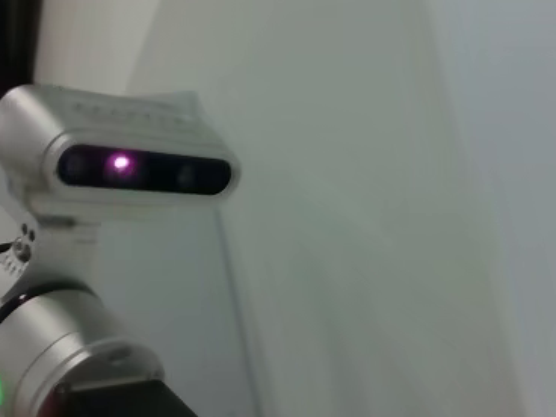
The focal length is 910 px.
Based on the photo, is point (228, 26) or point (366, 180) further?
point (228, 26)

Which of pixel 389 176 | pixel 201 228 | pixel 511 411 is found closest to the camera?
pixel 511 411

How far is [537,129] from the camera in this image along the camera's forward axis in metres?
0.761

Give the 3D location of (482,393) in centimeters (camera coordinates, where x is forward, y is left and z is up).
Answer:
(119.2, -26.9, -24.4)

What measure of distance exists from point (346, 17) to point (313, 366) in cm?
68.2

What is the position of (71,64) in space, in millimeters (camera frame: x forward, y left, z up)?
(3678, 814, 569)

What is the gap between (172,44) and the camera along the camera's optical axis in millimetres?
2300

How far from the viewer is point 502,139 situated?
80.8 centimetres

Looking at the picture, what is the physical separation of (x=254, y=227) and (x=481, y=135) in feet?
3.642

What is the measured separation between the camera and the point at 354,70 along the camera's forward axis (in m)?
1.398

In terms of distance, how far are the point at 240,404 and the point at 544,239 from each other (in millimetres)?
1423

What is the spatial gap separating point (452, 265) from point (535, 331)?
0.406 metres

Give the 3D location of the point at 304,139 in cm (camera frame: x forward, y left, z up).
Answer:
(161.4, -4.7, 12.1)

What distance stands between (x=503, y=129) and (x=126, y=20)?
2089 millimetres

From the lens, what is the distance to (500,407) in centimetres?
115.4

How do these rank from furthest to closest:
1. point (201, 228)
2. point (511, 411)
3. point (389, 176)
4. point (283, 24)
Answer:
point (201, 228), point (283, 24), point (389, 176), point (511, 411)

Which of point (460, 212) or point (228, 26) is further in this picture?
point (228, 26)

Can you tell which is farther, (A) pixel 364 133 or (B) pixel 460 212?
(A) pixel 364 133

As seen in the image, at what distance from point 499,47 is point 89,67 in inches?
105.49

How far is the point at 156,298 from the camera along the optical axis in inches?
82.80

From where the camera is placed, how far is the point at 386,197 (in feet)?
4.465

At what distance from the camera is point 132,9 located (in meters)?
2.640

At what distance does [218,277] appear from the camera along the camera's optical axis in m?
2.135
